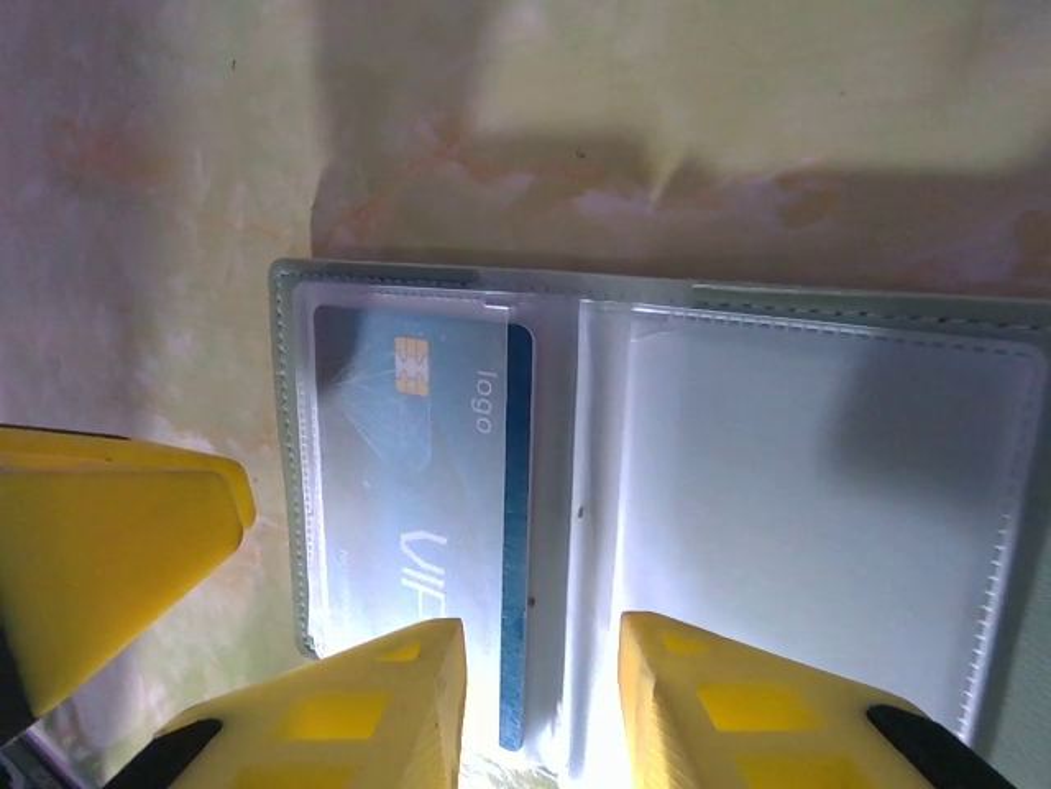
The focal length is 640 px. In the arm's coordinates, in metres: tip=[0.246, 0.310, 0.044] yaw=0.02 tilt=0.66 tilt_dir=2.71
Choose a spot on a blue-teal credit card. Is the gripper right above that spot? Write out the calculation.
Blue-teal credit card: pixel (424, 395)
Spot straight below the gripper: (614, 587)
Offset right in the image ≈ -0.036 m
Offset up in the image ≈ 0.033 m
Image right, in the arm's axes = (cos(yaw), sin(yaw)) = (cos(0.02), sin(0.02)) = (1.000, 0.020)
Image up, in the arm's axes = (-sin(yaw), cos(yaw)) = (-0.020, 1.000)
Move = offset right * image right + offset up * image up = -0.036 * (1.000, 0.020) + 0.033 * (-0.020, 1.000) = (-0.037, 0.032) m
New position = tip + move = (0.246, 0.310) + (-0.037, 0.032) = (0.209, 0.342) m
Distance to move = sqrt((-0.037)^2 + 0.032^2) = 0.049 m
Lined up (within 0.02 m)? 0.049 >= 0.02, so no
